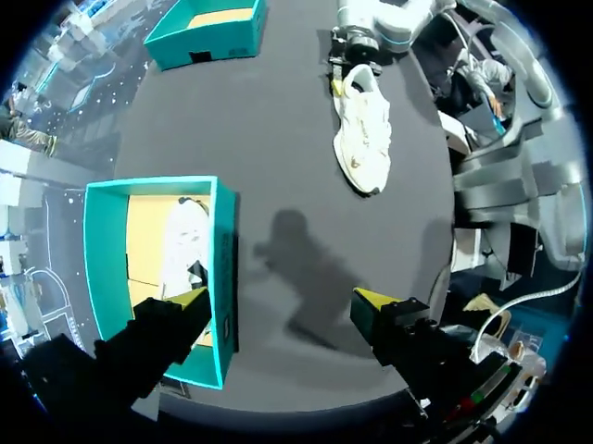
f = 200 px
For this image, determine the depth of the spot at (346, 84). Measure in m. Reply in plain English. Roughly 0.334 metres.
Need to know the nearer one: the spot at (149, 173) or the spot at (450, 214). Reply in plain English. The spot at (149, 173) is nearer the lens.
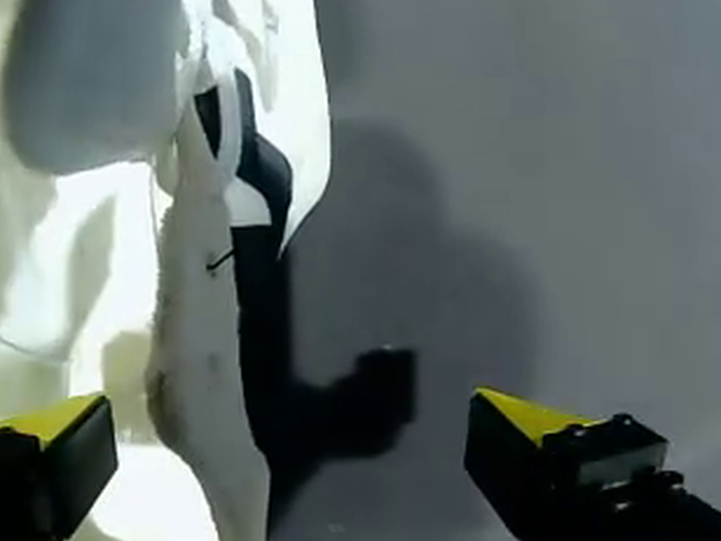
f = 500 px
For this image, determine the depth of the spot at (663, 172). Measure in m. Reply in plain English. Roughly 0.209 metres.
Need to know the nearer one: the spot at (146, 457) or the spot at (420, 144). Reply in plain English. The spot at (146, 457) is nearer the lens.
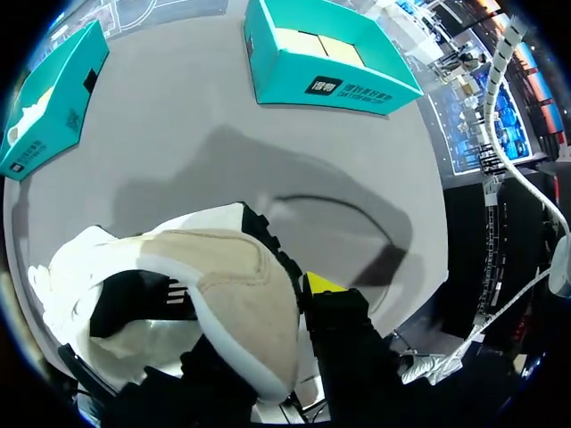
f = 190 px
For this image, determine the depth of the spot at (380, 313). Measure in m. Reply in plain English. Roughly 0.377 metres.
